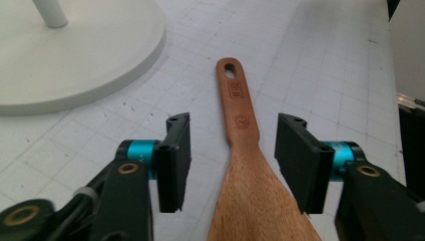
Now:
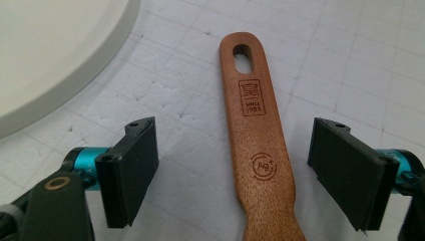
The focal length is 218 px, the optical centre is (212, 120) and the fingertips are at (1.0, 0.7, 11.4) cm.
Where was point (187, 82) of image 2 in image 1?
[196, 83]
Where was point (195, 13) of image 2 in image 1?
[201, 47]
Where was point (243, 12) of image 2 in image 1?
[230, 48]
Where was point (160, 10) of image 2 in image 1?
[179, 44]
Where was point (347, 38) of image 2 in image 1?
[292, 66]
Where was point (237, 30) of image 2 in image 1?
[226, 56]
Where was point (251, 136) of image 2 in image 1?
[234, 107]
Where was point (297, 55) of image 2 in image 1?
[262, 73]
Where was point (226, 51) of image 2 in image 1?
[220, 66]
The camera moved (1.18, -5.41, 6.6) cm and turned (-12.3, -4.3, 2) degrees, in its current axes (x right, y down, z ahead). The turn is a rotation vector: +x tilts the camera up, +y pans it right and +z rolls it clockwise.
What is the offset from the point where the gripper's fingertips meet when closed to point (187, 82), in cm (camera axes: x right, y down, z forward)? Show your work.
Match in image 1: (196, 83)
Lens distortion: small
With the camera's turn undone = (196, 83) rotated by (12.3, 4.3, -2) degrees = (210, 33)
Disparity in y = 33 - 82 = -49 px
Pixels from centre = 33 - 120 = -87 px
Depth = (focal length * move down - pixels from centre * move ahead) / disparity = (218 * (-5.41) - (-87) * 6.6) / (-49) = (-1179.38 - (-574.2)) / (-49) = -605.18 / (-49) = 12.4 cm
Right of the camera = (x - centre x) * depth / focal length = (187 - 212) * 12.4 / 218 = -1.4 cm
Down from the camera = (y - centre y) * depth / focal length = (82 - 120) * 12.4 / 218 = -2.2 cm
Offset = (right, down, depth) - fingertips = (-1.4, -2.2, 12.4) - (1.0, 0.7, 11.4) = (-2.4, -2.9, 1.0) cm
Between the fingers? no
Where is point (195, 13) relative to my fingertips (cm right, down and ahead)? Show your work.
Match in image 1: (201, 47)
Lens distortion: small
With the camera's turn undone = (201, 47) rotated by (12.3, 4.3, -2) degrees = (213, -10)
Disparity in y = -10 - 13 = -23 px
Pixels from centre = -10 - 120 = -130 px
Depth = (focal length * move down - pixels from centre * move ahead) / disparity = (218 * (-5.41) - (-130) * 6.6) / (-23) = (-1179.38 - (-858)) / (-23) = -321.38 / (-23) = 14.0 cm
Right of the camera = (x - centre x) * depth / focal length = (195 - 212) * 14.0 / 218 = -1.1 cm
Down from the camera = (y - centre y) * depth / focal length = (13 - 120) * 14.0 / 218 = -6.9 cm
Offset = (right, down, depth) - fingertips = (-1.1, -6.9, 14.0) - (1.0, 0.7, 11.4) = (-2.1, -7.6, 2.6) cm
Between the fingers? no
